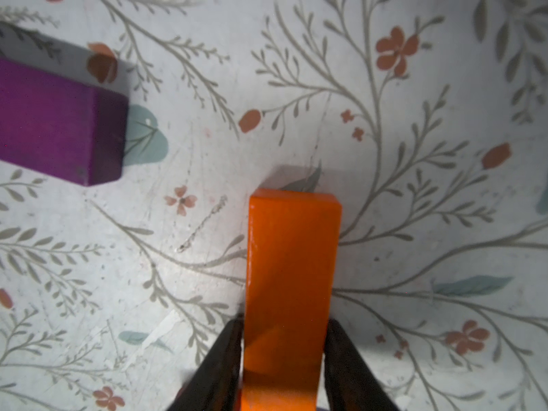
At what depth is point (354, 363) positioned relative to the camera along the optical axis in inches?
2.72

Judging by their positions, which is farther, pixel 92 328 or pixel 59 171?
pixel 92 328

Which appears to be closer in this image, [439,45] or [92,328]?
[439,45]

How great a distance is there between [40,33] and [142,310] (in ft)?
0.329

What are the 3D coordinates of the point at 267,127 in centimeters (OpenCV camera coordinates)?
(-0.2, -2.5, 8.0)

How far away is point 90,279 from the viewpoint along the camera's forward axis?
0.101 metres

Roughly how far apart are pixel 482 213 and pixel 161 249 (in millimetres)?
121

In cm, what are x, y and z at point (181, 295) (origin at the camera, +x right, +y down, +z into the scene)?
(-3.8, 3.5, 9.9)

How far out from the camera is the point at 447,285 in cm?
8.7

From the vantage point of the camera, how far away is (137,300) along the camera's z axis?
0.101m

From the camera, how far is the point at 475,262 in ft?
0.275

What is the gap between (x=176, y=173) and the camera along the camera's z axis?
0.284 feet

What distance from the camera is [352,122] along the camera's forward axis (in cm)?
7.7

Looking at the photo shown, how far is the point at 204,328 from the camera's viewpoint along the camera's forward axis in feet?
0.333

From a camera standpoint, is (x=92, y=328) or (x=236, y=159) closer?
(x=236, y=159)

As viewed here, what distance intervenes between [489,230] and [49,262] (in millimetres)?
174

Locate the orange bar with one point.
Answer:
(292, 248)

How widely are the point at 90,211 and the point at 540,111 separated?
0.163 m

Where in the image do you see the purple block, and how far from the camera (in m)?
[37,113], 0.071 m
